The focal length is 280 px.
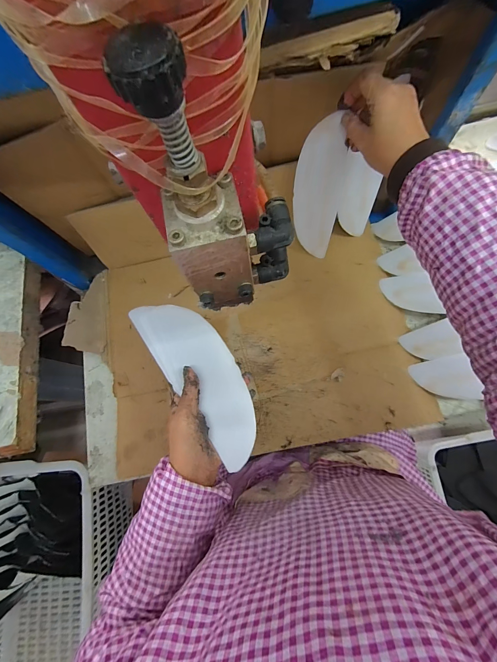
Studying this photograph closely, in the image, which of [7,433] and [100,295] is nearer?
[7,433]

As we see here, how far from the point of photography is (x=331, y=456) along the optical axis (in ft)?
1.504

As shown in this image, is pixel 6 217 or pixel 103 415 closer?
pixel 6 217

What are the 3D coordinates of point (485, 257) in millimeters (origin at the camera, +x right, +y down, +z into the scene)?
(199, -62, 232)

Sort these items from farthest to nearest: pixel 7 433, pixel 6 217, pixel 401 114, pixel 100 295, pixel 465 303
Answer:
1. pixel 100 295
2. pixel 7 433
3. pixel 6 217
4. pixel 401 114
5. pixel 465 303

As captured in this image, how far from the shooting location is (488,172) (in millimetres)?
241

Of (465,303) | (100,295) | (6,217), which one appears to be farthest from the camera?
(100,295)

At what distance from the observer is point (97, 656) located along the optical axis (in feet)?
0.815

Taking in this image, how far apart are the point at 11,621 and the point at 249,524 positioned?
889mm

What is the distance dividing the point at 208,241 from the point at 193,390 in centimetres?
23.5

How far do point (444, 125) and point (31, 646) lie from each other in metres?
1.382

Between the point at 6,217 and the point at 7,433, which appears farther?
the point at 7,433

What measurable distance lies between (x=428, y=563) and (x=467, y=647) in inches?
2.30

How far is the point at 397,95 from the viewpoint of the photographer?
27.9cm

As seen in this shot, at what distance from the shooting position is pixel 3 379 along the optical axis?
473mm

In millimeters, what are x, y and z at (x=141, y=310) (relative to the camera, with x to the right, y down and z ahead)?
(-139, -27, 360)

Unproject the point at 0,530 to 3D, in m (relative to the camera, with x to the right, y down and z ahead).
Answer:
(-0.547, 0.439, 0.608)

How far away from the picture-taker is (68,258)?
1.659 ft

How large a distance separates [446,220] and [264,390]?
1.071ft

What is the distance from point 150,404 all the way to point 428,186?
481mm

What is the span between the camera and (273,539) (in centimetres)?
27.0

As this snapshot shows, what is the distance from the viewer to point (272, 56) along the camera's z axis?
0.803ft

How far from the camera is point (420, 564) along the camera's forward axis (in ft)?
0.652
